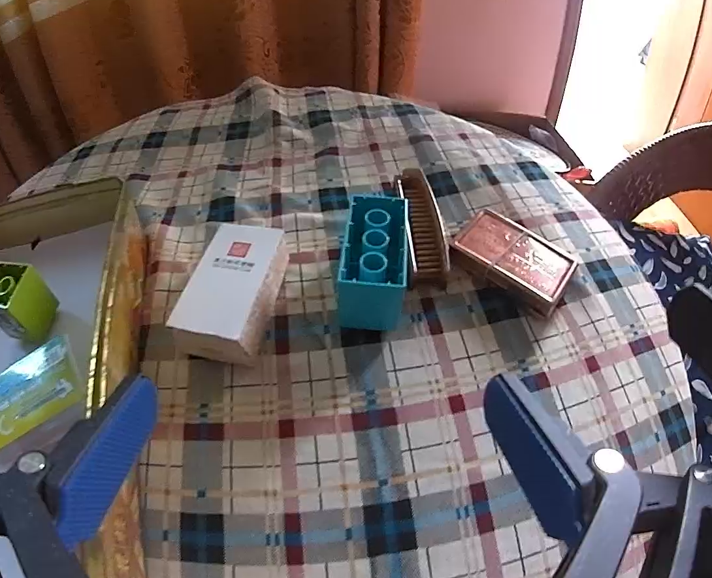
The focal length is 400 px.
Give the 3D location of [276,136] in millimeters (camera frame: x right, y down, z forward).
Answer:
(-65, -127, 311)

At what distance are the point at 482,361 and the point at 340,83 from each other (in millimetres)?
571

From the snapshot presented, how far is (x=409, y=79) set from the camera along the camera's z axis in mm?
597

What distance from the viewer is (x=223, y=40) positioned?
503mm

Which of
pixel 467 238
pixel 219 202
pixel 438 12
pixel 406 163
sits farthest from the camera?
pixel 438 12

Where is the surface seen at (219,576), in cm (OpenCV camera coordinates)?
(-5.4, 12.4, 13.1)

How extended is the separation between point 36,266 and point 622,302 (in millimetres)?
390

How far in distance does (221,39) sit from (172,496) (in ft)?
2.003

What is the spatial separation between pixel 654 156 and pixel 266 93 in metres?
0.442

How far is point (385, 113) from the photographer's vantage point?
0.334 m

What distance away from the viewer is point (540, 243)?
223 mm

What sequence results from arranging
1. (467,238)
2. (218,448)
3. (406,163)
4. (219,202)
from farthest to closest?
(406,163)
(219,202)
(467,238)
(218,448)

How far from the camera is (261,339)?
0.205m

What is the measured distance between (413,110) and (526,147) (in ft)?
1.744

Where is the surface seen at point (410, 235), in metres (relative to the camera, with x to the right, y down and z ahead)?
(0.032, -0.031, 0.231)

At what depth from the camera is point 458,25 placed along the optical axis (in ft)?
2.242

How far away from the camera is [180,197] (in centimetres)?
27.6

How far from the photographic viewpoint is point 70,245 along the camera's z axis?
226mm

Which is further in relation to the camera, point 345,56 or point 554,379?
point 345,56

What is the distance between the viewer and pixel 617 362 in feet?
0.610

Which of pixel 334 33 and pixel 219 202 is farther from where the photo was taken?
pixel 334 33

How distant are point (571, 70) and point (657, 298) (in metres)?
0.936

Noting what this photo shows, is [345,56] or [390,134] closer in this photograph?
[390,134]
